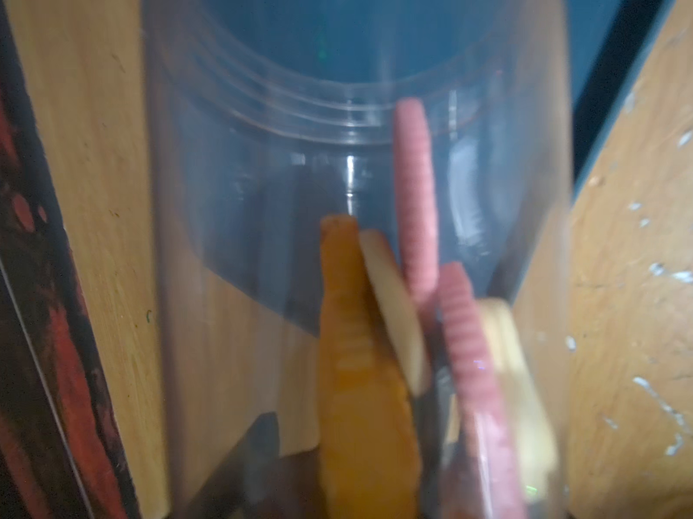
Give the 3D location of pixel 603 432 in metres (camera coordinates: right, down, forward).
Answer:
(0.115, 0.073, 0.122)

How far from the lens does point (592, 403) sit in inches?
4.77

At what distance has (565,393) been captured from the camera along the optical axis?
0.408 ft

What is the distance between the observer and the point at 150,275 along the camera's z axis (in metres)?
0.245

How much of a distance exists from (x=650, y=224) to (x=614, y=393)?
0.225 ft

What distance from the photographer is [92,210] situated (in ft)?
0.836

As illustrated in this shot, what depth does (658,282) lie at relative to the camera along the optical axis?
3.96 inches

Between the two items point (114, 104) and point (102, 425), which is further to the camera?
point (102, 425)

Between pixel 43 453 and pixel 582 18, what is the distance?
54.5cm

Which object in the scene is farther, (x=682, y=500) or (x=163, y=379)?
(x=163, y=379)

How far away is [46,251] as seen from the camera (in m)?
0.311

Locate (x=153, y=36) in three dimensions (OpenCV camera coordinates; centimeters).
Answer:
(-11.2, -12.2, 17.9)

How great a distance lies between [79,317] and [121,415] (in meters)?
0.113

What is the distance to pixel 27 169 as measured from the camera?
0.283 m

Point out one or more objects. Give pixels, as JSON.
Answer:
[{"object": "cookies", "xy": [415, 203]}]

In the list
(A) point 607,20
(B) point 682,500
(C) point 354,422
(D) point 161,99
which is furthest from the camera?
(D) point 161,99

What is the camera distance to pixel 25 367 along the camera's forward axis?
31.6cm

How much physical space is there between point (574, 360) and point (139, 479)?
18.96 inches
